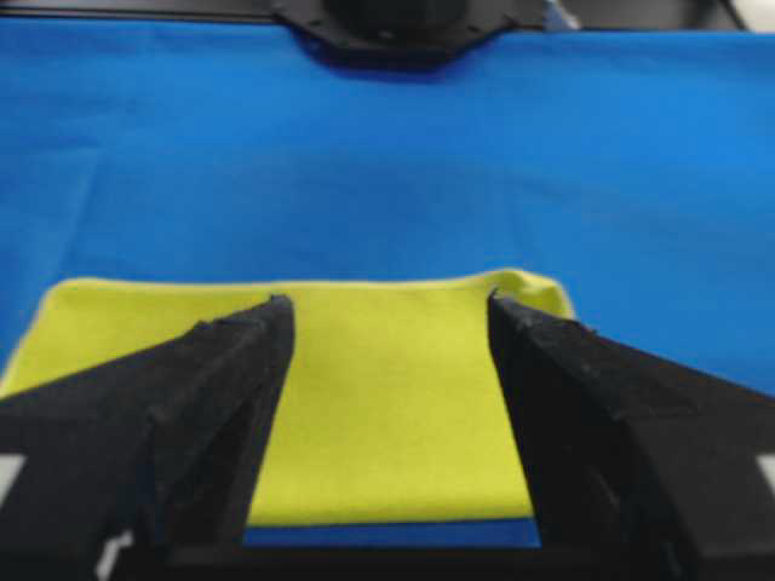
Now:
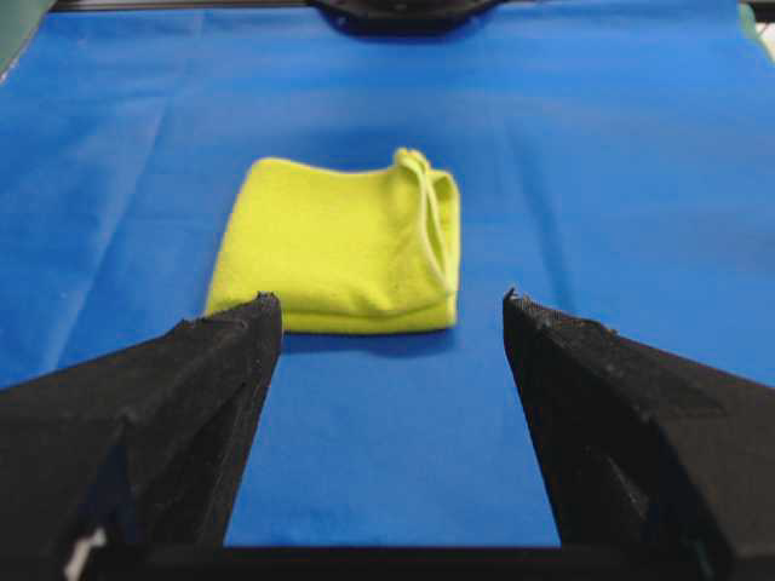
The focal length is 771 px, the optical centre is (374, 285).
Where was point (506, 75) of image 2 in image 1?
[510, 133]
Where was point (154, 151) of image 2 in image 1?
[77, 230]
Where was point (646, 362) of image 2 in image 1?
on the gripper
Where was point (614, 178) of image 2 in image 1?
[641, 295]
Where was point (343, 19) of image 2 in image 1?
[318, 45]
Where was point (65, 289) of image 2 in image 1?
out of view
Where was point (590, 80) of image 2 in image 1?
[609, 144]
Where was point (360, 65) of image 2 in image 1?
[336, 110]
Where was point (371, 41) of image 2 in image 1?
[350, 75]
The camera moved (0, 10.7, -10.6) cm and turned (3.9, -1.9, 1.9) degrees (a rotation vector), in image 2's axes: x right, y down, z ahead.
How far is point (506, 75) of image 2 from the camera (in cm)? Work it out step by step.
Match in image 1: (510, 133)
Lens distortion: small
Without the rotation = (510, 133) rotated by (-3.9, 1.9, -1.9) degrees = (531, 181)
Disparity in y = 181 - 75 = 106 px
Pixels from centre = 181 - 285 = -104 px
Depth = (focal length * move down - pixels from centre * move ahead) / disparity = (771 * 10.7 - (-104) * (-10.6)) / 106 = (8249.7 - 1102.4) / 106 = 7147.3 / 106 = 67.4 cm
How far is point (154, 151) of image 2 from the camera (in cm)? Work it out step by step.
Match in image 1: (77, 230)
Lens distortion: small
Without the rotation = (77, 230) rotated by (-3.9, 1.9, -1.9) degrees = (106, 292)
Disparity in y = 292 - 151 = 141 px
Pixels from centre = 292 - 285 = 7 px
Depth = (focal length * move down - pixels from centre * move ahead) / disparity = (771 * 10.7 - 7 * (-10.6)) / 141 = (8249.7 - (-74.2)) / 141 = 8323.9 / 141 = 59.0 cm
